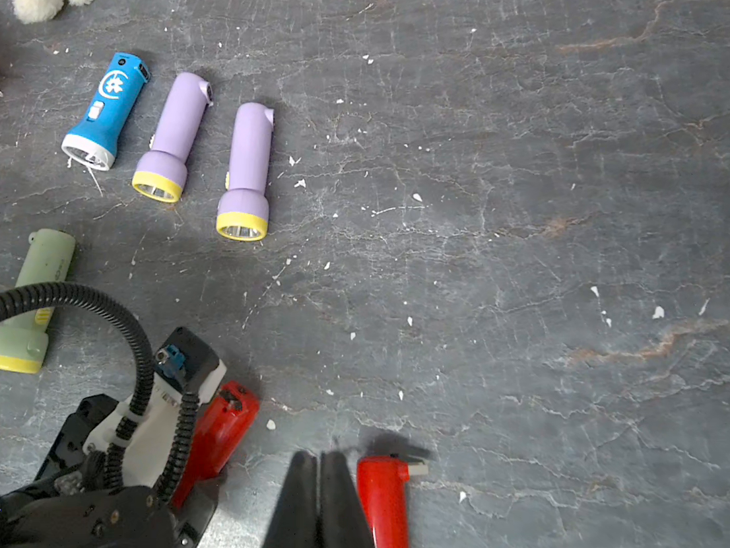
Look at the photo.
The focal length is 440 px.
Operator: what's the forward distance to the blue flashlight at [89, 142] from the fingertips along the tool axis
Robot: That'd be 34.9 cm.
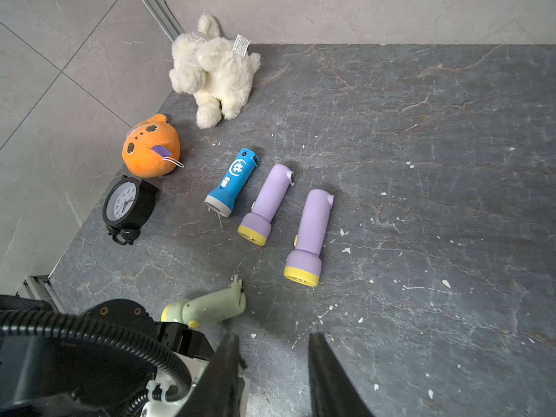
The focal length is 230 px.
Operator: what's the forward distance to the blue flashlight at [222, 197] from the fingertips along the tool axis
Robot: That'd be 28.3 cm.
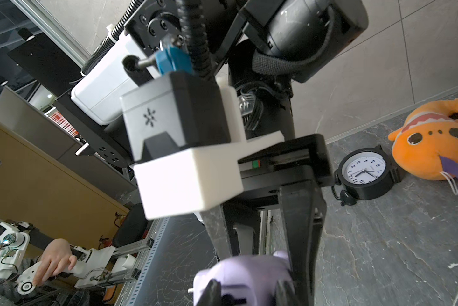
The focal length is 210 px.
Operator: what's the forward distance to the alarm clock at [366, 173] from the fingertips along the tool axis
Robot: That'd be 33.4 cm.
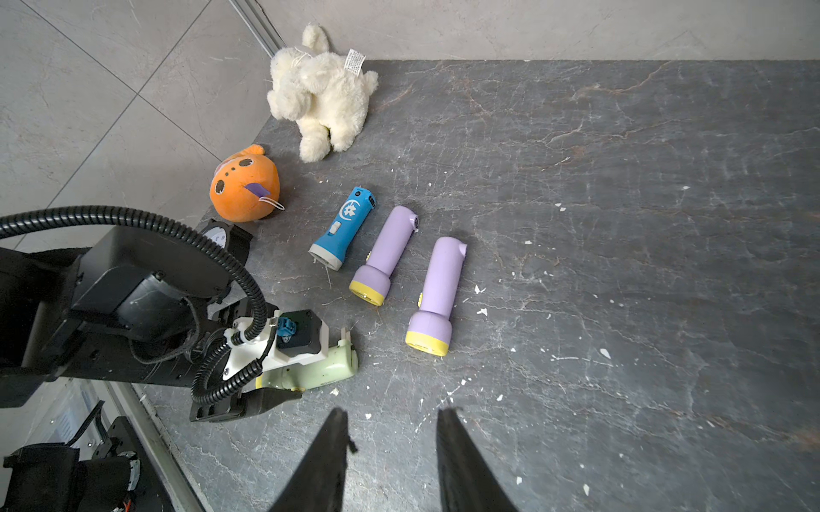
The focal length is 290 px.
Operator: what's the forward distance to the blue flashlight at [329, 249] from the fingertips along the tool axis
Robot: That'd be 28.0 cm.
